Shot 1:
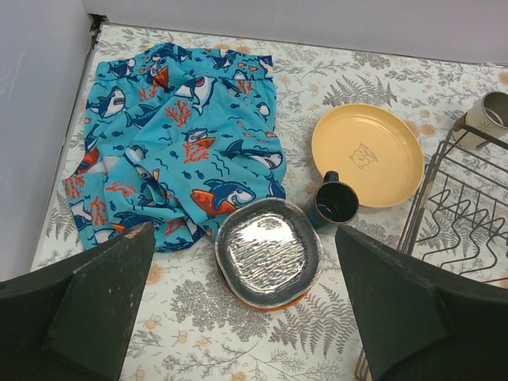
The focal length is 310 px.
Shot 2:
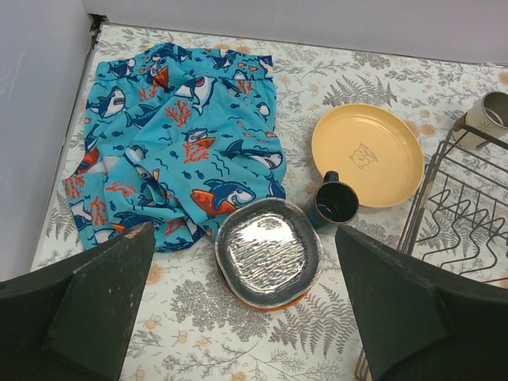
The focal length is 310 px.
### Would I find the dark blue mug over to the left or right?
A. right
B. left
A

